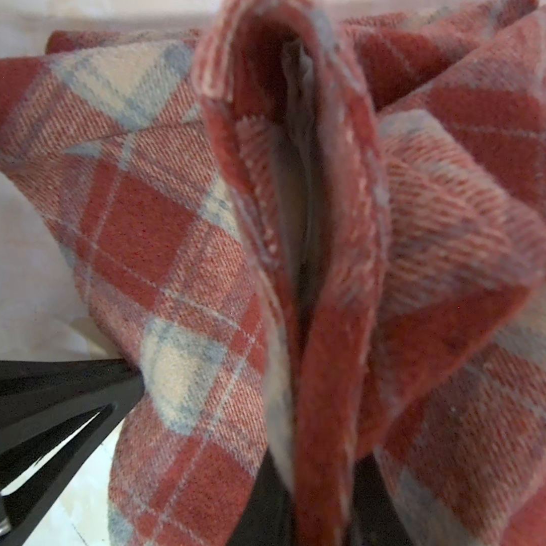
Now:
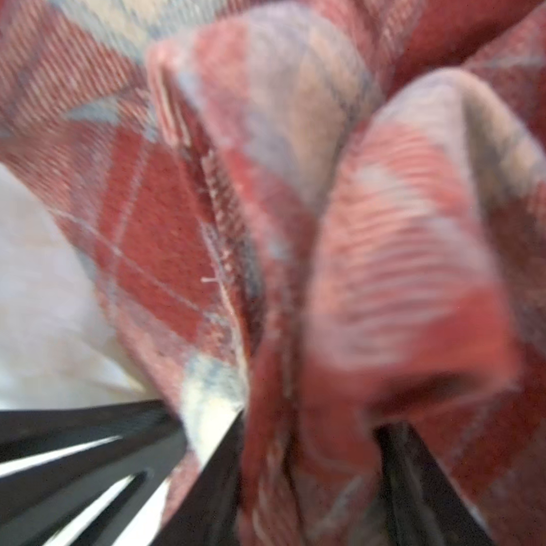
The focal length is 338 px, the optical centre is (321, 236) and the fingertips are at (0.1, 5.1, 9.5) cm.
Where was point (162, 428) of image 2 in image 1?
[126, 374]
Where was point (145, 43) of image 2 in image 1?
[123, 109]
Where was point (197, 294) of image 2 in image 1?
[155, 276]
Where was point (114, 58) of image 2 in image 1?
[101, 117]
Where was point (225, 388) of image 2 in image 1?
[174, 341]
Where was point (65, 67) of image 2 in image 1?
[67, 121]
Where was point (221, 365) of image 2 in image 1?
[172, 325]
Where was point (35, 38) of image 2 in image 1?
[49, 103]
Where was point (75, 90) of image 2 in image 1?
[72, 135]
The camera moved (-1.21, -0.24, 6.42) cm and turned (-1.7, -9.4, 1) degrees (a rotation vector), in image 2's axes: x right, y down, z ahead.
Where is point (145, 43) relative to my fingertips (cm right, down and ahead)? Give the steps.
In image 1: (123, 109)
Lens distortion: small
With the camera's turn undone = (123, 109) rotated by (1.7, 9.4, -1) degrees = (188, 111)
Shift in y = 111 - 43 = 68 px
Pixels from centre = 111 - 236 = -125 px
Depth = (focal length * move down - pixels from centre * move ahead) / shift = (338 * (-0.24) - (-125) * 6.42) / 68 = (-81.12 - (-802.5)) / 68 = 721.38 / 68 = 10.6 cm
Right of the camera ~ -5.5 cm
Down from the camera ~ -5.6 cm
Offset = (right, down, depth) - fingertips = (-5.5, -5.6, 10.6) - (0.1, 5.1, 9.5) = (-5.6, -10.7, 1.1) cm
Between the fingers? no
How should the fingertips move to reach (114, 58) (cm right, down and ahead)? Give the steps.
In image 1: (101, 117)
Lens distortion: small
With the camera's turn undone = (101, 117) rotated by (1.7, 9.4, -1) degrees = (169, 120)
Shift in y = 120 - 58 = 62 px
Pixels from centre = 120 - 236 = -116 px
Depth = (focal length * move down - pixels from centre * move ahead) / shift = (338 * (-0.24) - (-116) * 6.42) / 62 = (-81.12 - (-744.72)) / 62 = 663.6 / 62 = 10.7 cm
Right of the camera ~ -6.5 cm
Down from the camera ~ -5.3 cm
Offset = (right, down, depth) - fingertips = (-6.5, -5.3, 10.7) - (0.1, 5.1, 9.5) = (-6.6, -10.4, 1.2) cm
Between the fingers? no
